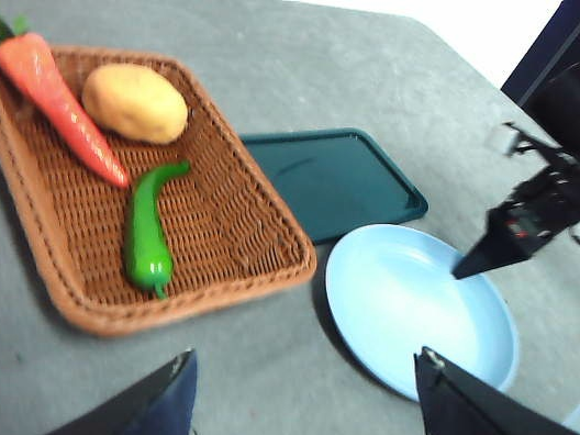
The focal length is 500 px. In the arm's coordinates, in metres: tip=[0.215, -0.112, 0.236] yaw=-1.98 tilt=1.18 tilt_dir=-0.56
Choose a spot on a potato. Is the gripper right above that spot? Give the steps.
Potato: at (136, 101)
Where the gripper would land: below the picture
Error right in the picture ≈ -0.109 m
Error up in the picture ≈ 0.345 m
Picture right, in the arm's axes = (cos(yaw), sin(yaw)) = (cos(-1.98), sin(-1.98)) = (-0.398, -0.917)
Picture up, in the arm's axes = (-sin(yaw), cos(yaw)) = (0.917, -0.398)
Move = error right · picture right + error up · picture up = -0.109 · (-0.398, -0.917) + 0.345 · (0.917, -0.398) = (0.360, -0.037) m
Goal = tip + move = (0.215, -0.112) + (0.360, -0.037) = (0.575, -0.149) m
Distance to move = √(0.360² + (-0.037)²) = 0.362 m
Lined up (within 0.02 m)? 0.362 ≥ 0.02, so no
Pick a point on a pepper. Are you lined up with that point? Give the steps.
Pepper: at (147, 231)
Where the gripper would land: below the picture
Error right in the picture ≈ -0.067 m
Error up in the picture ≈ 0.220 m
Picture right, in the arm's axes = (cos(yaw), sin(yaw)) = (cos(-1.98), sin(-1.98)) = (-0.398, -0.917)
Picture up, in the arm's axes = (-sin(yaw), cos(yaw)) = (0.917, -0.398)
Move = error right · picture right + error up · picture up = -0.067 · (-0.398, -0.917) + 0.220 · (0.917, -0.398) = (0.228, -0.026) m
Goal = tip + move = (0.215, -0.112) + (0.228, -0.026) = (0.443, -0.138) m
Distance to move = √(0.228² + (-0.026)²) = 0.229 m
Lined up (within 0.02 m)? 0.229 ≥ 0.02, so no
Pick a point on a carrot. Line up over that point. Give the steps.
Carrot: at (64, 92)
Where the gripper would land: below the picture
Error right in the picture ≈ -0.160 m
Error up in the picture ≈ 0.319 m
Picture right, in the arm's axes = (cos(yaw), sin(yaw)) = (cos(-1.98), sin(-1.98)) = (-0.398, -0.917)
Picture up, in the arm's axes = (-sin(yaw), cos(yaw)) = (0.917, -0.398)
Move = error right · picture right + error up · picture up = -0.160 · (-0.398, -0.917) + 0.319 · (0.917, -0.398) = (0.356, 0.020) m
Goal = tip + move = (0.215, -0.112) + (0.356, 0.020) = (0.571, -0.092) m
Distance to move = √(0.356² + 0.020²) = 0.357 m
Lined up already (within 0.02 m)? 0.357 ≥ 0.02, so no
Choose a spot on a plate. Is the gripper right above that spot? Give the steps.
Plate: at (410, 302)
Where the gripper would land: below the picture
Error right in the picture ≈ 0.191 m
Error up in the picture ≈ 0.270 m
Picture right, in the arm's axes = (cos(yaw), sin(yaw)) = (cos(-1.98), sin(-1.98)) = (-0.398, -0.917)
Picture up, in the arm's axes = (-sin(yaw), cos(yaw)) = (0.917, -0.398)
Move = error right · picture right + error up · picture up = 0.191 · (-0.398, -0.917) + 0.270 · (0.917, -0.398) = (0.172, -0.283) m
Goal = tip + move = (0.215, -0.112) + (0.172, -0.283) = (0.387, -0.395) m
Distance to move = √(0.172² + (-0.283)²) = 0.331 m
Lined up (within 0.02 m)? 0.331 ≥ 0.02, so no
